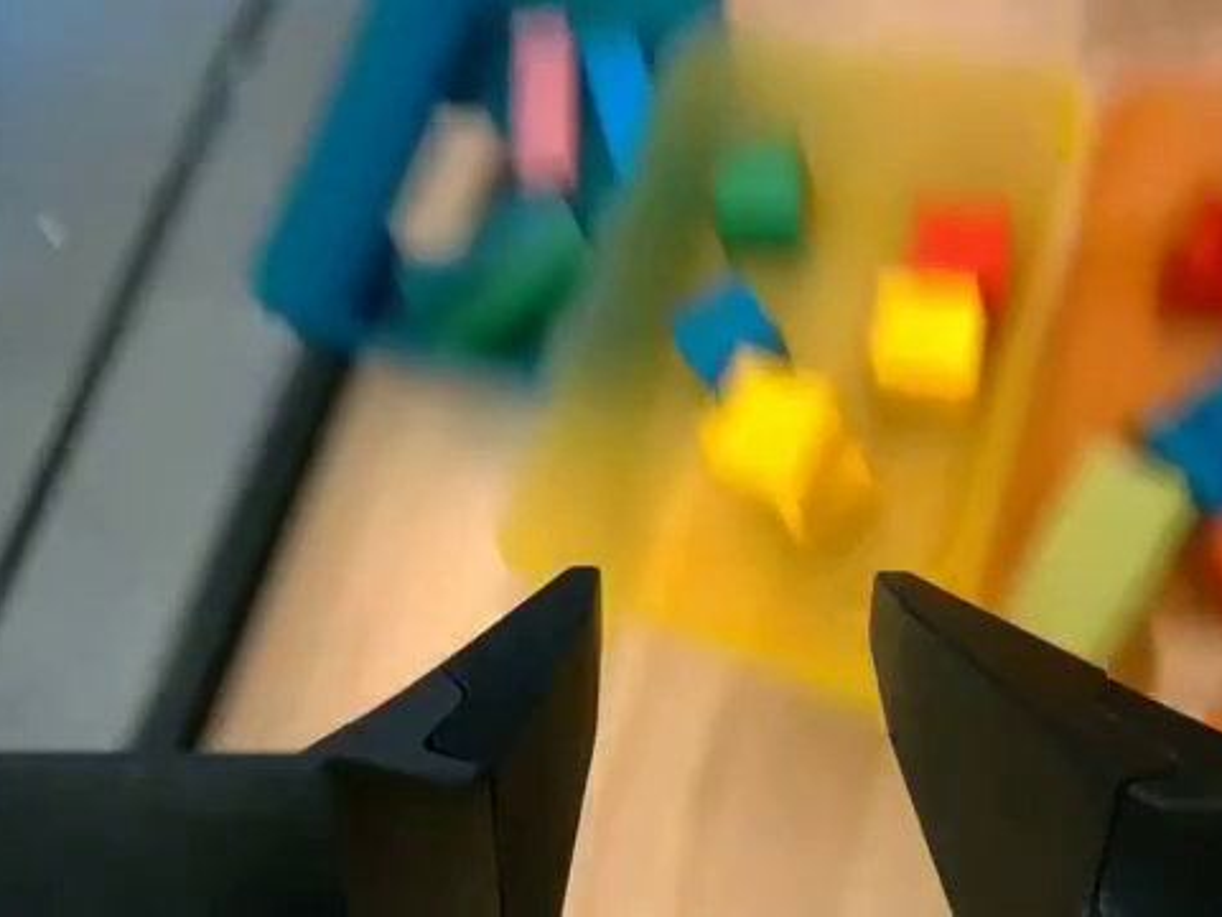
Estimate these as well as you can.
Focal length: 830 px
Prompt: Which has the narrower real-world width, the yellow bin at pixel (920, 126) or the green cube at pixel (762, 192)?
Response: the green cube

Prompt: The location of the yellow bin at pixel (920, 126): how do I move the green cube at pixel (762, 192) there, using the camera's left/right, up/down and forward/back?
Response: right 4.8 cm, up 1.5 cm, back 2.1 cm

